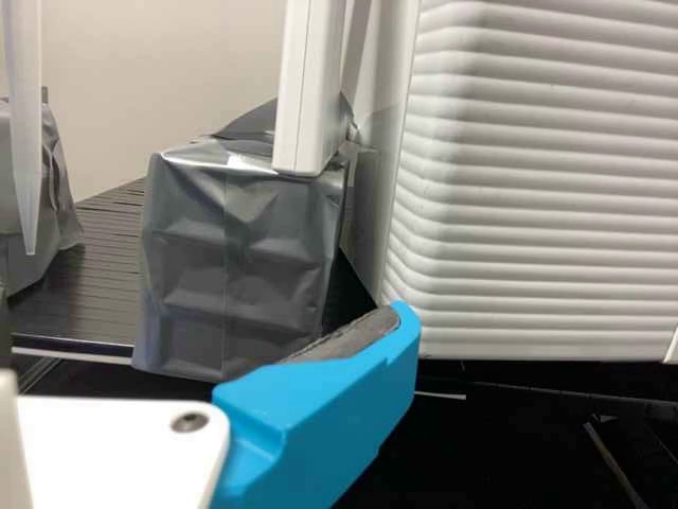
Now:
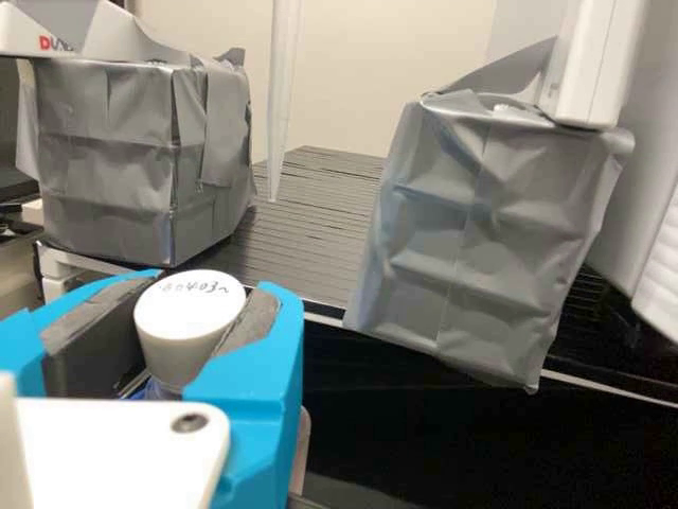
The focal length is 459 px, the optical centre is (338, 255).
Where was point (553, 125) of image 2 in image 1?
[277, 173]
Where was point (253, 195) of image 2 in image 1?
[77, 233]
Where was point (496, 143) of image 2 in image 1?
[234, 189]
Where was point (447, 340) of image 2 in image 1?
[231, 368]
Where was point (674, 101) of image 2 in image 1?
[389, 144]
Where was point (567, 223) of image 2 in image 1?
[305, 254]
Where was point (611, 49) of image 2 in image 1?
[305, 109]
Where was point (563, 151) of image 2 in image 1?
[289, 194]
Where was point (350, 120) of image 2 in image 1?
hidden
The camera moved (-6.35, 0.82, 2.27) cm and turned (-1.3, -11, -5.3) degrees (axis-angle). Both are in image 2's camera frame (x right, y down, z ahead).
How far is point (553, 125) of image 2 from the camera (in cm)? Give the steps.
In image 1: (277, 173)
Lens distortion: small
Without the rotation = (277, 173) rotated by (1.3, 11, 5.3) degrees = (374, 161)
Disparity in x = 374 - 553 = -179 px
Pixels from centre = 374 - 338 = 36 px
Depth = (focal length · move right - pixels from centre · move ahead) / disparity = (459 · (-6.35) - 36 · 2.27) / (-179) = (-2914.65 - 81.72) / (-179) = -2996.37 / (-179) = 16.7 cm
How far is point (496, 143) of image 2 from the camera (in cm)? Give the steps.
In image 1: (234, 189)
Lens distortion: small
Without the rotation = (234, 189) rotated by (1.3, 11, 5.3) degrees = (330, 175)
Disparity in x = 330 - 496 = -166 px
Pixels from centre = 330 - 338 = -8 px
Depth = (focal length · move right - pixels from centre · move ahead) / disparity = (459 · (-6.35) - (-8) · 2.27) / (-166) = (-2914.65 - (-18.16)) / (-166) = -2896.49 / (-166) = 17.4 cm
